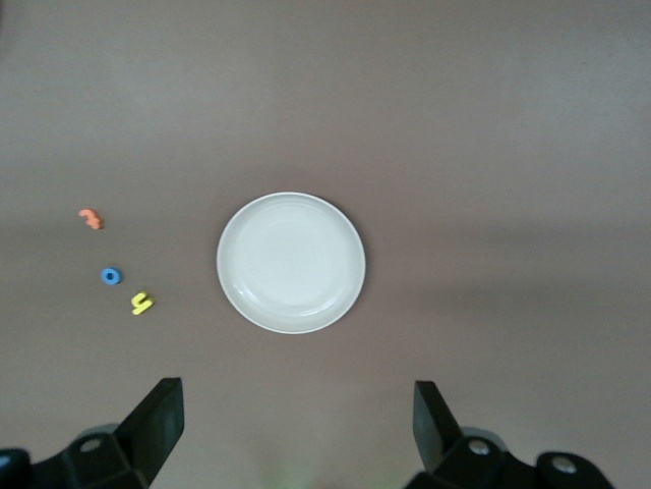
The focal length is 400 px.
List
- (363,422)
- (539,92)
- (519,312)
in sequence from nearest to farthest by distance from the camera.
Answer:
(539,92) < (519,312) < (363,422)

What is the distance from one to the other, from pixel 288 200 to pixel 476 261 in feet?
0.880

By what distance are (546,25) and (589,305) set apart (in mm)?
368

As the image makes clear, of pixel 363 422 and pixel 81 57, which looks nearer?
pixel 81 57

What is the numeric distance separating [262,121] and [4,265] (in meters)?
0.444

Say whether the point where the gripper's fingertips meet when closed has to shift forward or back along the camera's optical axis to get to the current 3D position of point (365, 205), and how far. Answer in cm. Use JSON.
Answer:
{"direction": "forward", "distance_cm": 36.3}

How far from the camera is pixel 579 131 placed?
488mm

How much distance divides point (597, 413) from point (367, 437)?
0.346 metres

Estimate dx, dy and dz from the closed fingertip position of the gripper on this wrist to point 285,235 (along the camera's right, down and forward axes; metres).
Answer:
(-0.048, -0.074, 0.375)

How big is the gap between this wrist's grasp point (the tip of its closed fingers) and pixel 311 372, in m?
0.450

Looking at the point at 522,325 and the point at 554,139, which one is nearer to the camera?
the point at 554,139

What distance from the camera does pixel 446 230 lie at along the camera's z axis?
0.529m

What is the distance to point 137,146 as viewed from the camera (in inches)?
20.57

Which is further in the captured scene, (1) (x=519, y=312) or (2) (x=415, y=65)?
(1) (x=519, y=312)

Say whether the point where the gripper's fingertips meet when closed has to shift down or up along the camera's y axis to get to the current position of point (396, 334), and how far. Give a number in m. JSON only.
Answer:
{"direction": "down", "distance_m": 0.068}

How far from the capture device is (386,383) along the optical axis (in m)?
0.592

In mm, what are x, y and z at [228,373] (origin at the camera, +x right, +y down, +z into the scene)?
(-153, 195, 604)

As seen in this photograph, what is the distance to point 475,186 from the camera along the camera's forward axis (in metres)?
0.512

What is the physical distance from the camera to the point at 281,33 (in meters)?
0.478

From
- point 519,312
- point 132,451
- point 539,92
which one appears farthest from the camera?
point 519,312

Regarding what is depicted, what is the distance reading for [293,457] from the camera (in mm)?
636

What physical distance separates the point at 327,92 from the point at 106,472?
0.471m

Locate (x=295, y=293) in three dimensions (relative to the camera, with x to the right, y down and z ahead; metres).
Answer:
(-0.046, 0.068, 0.561)

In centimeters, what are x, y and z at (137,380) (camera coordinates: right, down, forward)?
(-30.0, 21.2, 61.6)

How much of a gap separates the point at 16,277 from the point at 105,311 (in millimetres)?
139

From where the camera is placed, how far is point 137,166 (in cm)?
53.0

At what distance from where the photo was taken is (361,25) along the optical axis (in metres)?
0.471
